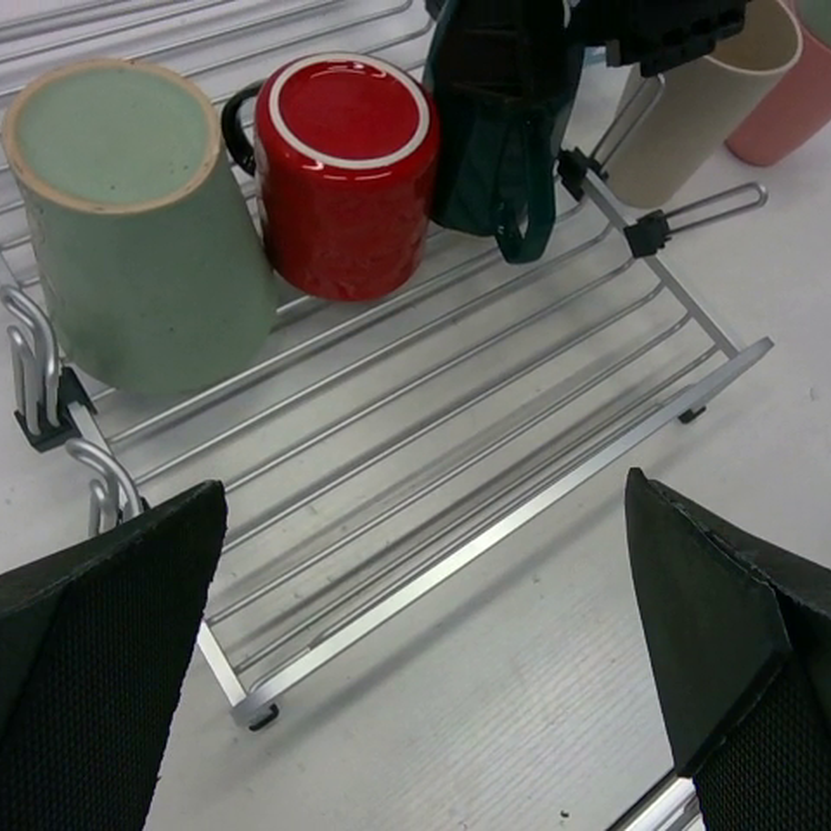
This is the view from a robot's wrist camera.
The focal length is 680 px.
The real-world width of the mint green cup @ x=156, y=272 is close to 81 mm.
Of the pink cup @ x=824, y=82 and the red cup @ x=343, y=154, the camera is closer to the red cup.
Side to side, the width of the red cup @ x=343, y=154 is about 88 mm.
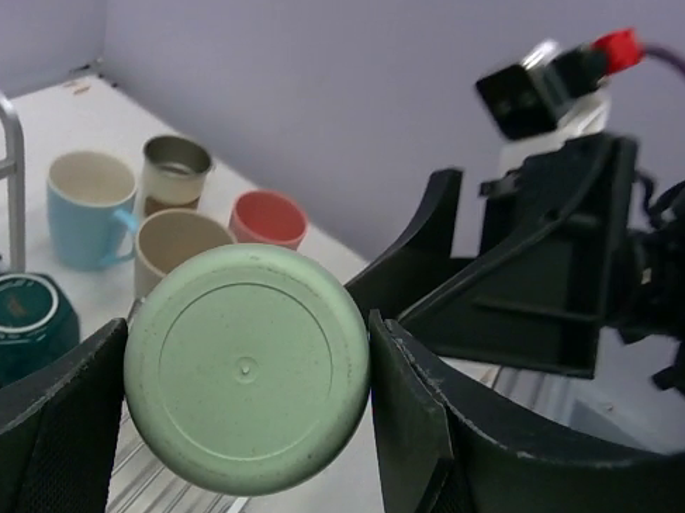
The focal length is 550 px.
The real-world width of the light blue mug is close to 78 mm.
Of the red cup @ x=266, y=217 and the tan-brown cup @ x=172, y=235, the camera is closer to the tan-brown cup.
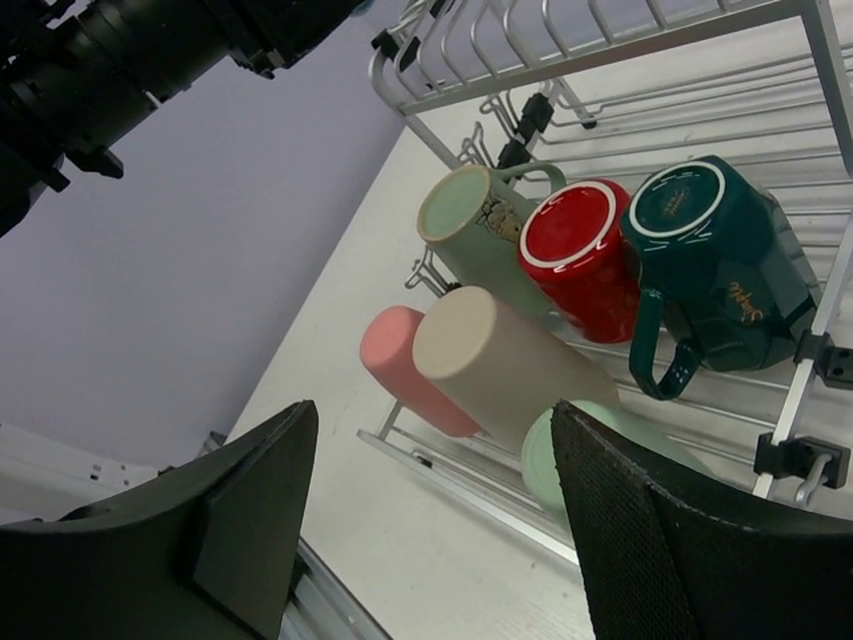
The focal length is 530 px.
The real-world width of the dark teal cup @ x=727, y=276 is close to 78 mm.
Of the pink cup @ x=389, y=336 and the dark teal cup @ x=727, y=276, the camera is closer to the dark teal cup.
